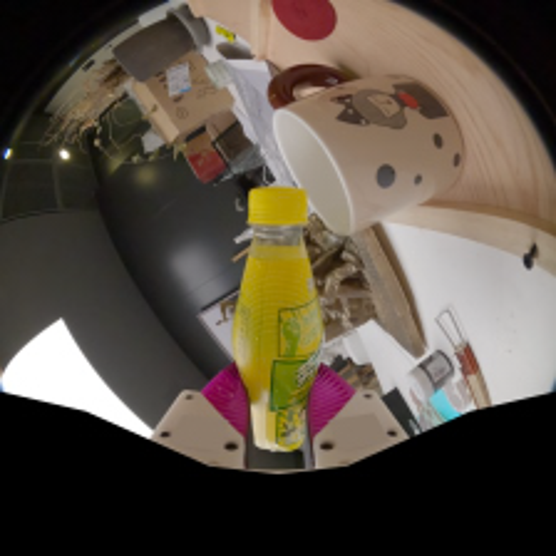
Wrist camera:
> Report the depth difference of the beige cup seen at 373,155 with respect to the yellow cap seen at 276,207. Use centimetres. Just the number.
-2.5
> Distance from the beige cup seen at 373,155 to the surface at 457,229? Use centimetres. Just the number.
9.0
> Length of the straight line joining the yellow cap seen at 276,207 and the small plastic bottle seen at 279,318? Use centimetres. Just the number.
5.2
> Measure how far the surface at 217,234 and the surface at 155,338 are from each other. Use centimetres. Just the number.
150.0
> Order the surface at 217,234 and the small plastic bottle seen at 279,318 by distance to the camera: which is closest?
small plastic bottle seen at 279,318
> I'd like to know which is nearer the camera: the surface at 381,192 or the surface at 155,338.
surface at 381,192
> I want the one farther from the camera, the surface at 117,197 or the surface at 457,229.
surface at 117,197
